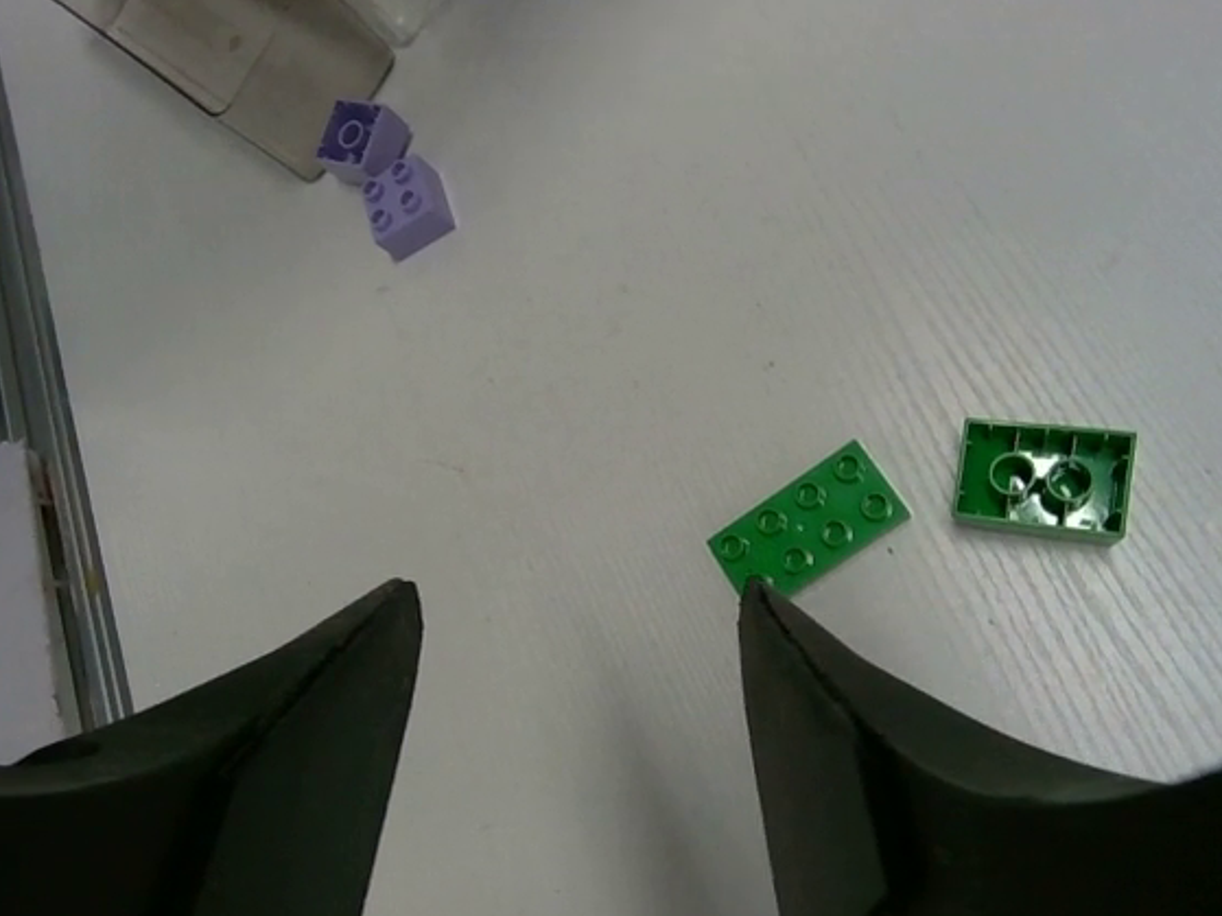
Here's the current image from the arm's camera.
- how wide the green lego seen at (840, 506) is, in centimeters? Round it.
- 3 cm
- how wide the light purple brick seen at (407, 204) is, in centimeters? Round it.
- 4 cm
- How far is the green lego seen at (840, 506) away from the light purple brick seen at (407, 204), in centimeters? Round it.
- 23 cm
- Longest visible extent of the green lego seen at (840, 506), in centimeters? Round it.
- 6 cm
